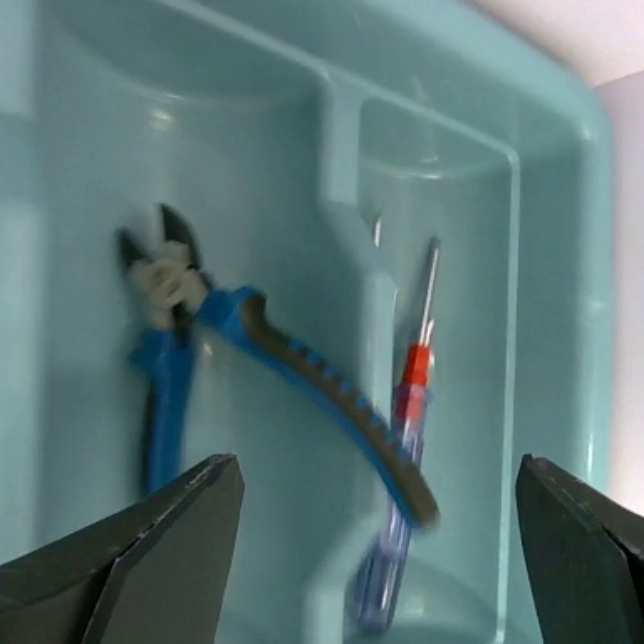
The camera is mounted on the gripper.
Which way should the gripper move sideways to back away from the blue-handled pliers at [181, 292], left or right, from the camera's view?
Right
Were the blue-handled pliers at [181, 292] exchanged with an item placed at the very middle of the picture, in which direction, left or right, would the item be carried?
Left
